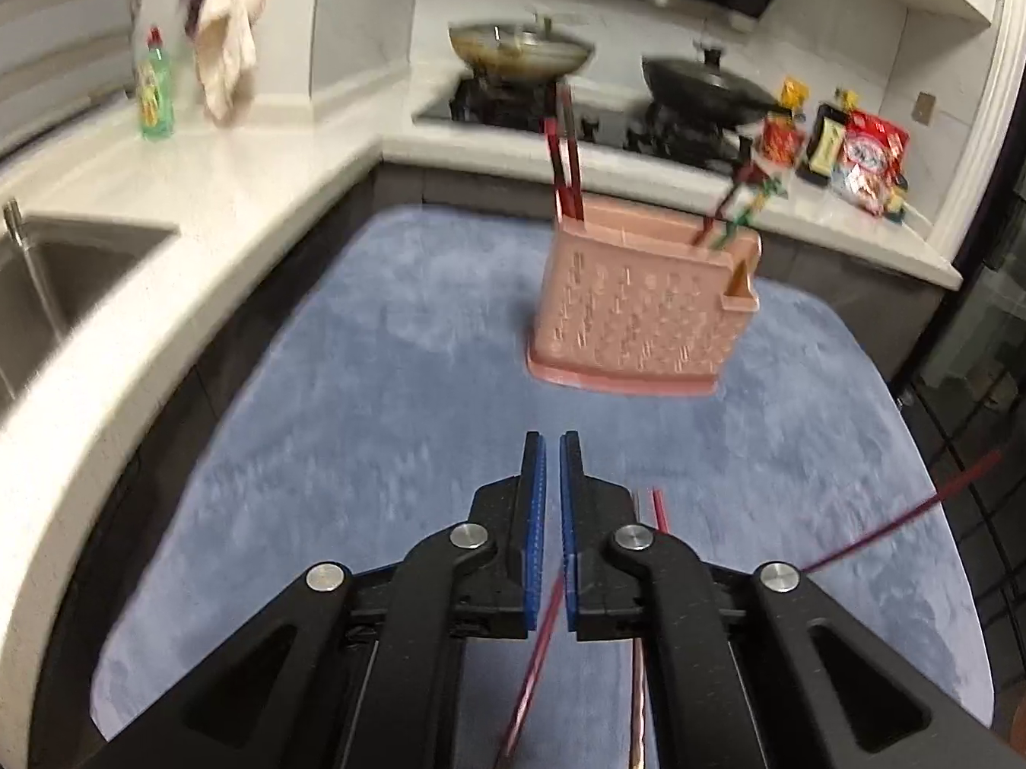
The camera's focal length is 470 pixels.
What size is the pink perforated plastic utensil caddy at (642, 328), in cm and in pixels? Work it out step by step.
Actual size ≈ 16.5 cm
Edge pixels: (630, 393), (666, 211)
Size in the image = √((666 - 630)² + (393 - 211)²) = 186 px
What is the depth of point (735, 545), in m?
0.30
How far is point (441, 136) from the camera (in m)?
0.73
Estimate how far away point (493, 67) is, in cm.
81.7
